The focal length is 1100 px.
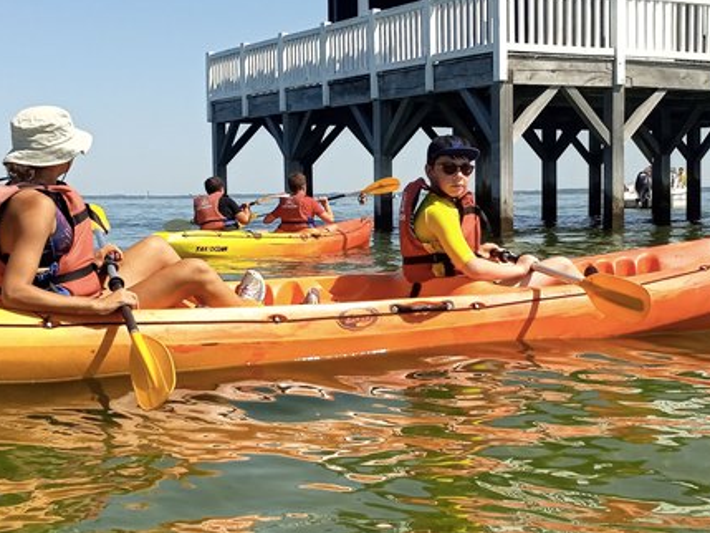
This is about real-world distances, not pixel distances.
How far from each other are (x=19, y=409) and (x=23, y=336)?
1.49 feet

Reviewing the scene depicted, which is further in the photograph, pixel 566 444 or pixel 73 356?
pixel 73 356

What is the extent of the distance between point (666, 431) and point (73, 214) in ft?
10.7

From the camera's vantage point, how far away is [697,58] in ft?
51.0

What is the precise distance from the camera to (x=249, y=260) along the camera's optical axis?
1479cm

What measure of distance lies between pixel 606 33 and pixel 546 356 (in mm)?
9220

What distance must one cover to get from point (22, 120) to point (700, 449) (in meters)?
3.60

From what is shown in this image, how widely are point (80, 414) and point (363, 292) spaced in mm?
2885

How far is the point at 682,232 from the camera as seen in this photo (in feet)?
62.6

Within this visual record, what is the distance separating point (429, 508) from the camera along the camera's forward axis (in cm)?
400

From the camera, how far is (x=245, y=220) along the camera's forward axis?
646 inches

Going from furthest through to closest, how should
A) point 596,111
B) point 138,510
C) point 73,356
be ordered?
point 596,111 → point 73,356 → point 138,510

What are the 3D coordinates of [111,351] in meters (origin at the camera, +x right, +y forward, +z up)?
(-1.36, 6.17, -0.48)

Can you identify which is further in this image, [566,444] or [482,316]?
[482,316]

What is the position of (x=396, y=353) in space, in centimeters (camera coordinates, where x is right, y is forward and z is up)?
(26, 693, -55)

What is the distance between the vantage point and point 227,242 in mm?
14716

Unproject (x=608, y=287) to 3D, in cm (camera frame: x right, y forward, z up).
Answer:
(164, 712, -13)

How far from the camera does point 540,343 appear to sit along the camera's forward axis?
7279 mm

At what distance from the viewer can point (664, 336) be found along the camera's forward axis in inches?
304

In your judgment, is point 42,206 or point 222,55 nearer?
point 42,206

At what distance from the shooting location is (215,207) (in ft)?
52.3

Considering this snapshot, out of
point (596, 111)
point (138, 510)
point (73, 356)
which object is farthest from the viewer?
point (596, 111)

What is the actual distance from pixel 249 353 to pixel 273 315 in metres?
0.27
